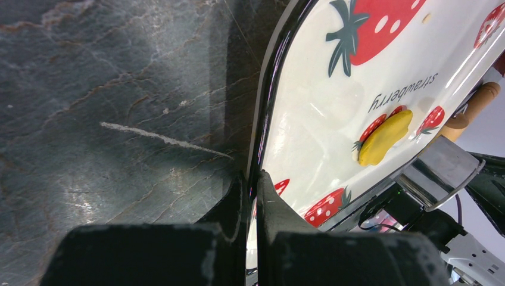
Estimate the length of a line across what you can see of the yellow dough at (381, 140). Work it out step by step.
True size ≈ 7.1 cm
Endpoints: (360, 164), (410, 110)
Size in pixels = √((410 - 360)² + (164 - 110)²) = 74 px
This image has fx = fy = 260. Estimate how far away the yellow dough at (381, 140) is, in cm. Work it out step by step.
Distance from the camera = focal length × true size / size in pixels = 260 × 7.1 / 74 = 24.9 cm
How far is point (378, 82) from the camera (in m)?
0.180
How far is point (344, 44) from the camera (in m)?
0.127
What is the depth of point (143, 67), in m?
0.079
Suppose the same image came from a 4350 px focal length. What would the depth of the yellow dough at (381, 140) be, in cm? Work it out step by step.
Distance from the camera = focal length × true size / size in pixels = 4350 × 7.1 / 74 = 417.4 cm
